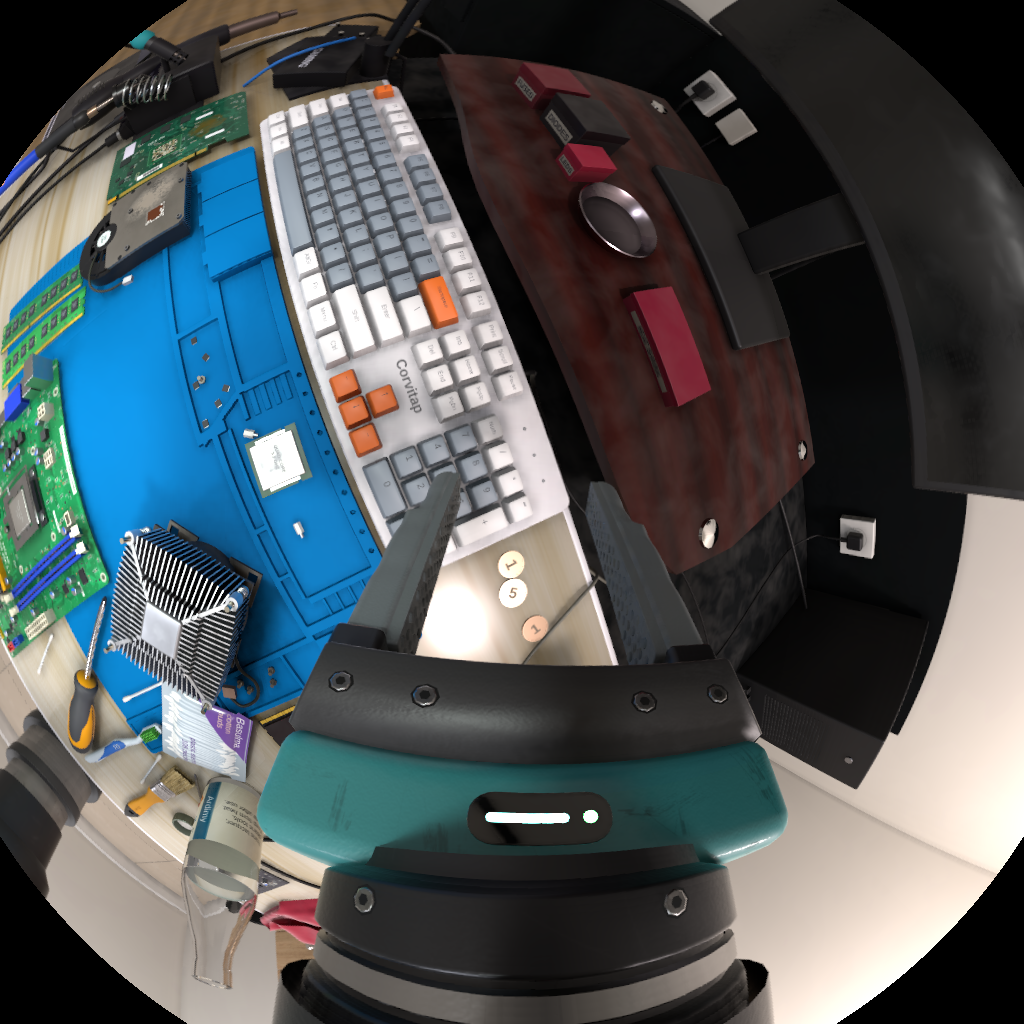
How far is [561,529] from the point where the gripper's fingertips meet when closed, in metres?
0.12

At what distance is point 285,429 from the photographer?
199mm

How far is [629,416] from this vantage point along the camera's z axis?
229mm

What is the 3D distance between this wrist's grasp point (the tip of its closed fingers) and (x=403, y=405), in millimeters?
105

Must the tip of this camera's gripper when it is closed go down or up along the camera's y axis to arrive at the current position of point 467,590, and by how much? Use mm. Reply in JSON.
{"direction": "down", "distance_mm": 66}

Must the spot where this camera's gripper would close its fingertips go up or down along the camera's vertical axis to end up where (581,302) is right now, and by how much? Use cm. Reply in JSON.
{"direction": "up", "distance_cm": 12.7}

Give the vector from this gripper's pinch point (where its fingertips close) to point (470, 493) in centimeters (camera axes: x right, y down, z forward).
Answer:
(-3.2, -0.3, 6.2)

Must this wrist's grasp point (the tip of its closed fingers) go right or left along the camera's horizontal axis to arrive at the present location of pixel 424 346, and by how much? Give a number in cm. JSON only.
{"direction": "left", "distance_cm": 6.0}

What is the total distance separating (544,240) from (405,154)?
14.7 centimetres

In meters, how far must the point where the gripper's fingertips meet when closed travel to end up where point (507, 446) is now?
0.07

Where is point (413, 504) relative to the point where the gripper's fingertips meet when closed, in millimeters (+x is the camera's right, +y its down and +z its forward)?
(-66, 4, 50)

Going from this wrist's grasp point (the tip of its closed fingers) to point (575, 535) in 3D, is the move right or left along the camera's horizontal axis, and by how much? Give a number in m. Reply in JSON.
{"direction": "right", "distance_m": 0.046}

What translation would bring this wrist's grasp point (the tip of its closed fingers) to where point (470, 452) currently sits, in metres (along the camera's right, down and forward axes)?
(-0.033, -0.030, 0.064)

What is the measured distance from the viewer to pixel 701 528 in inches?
10.49

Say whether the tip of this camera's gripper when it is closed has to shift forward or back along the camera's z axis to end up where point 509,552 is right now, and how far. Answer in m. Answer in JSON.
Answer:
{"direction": "forward", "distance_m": 0.101}

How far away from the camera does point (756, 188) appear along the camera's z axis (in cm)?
37.7

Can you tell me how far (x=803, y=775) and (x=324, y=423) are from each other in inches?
69.69

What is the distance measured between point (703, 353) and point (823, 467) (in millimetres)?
574

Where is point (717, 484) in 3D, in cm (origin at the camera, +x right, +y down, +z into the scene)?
(17.2, -2.3, 27.2)

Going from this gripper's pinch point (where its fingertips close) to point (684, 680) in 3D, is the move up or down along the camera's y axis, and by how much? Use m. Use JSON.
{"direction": "down", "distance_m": 0.040}
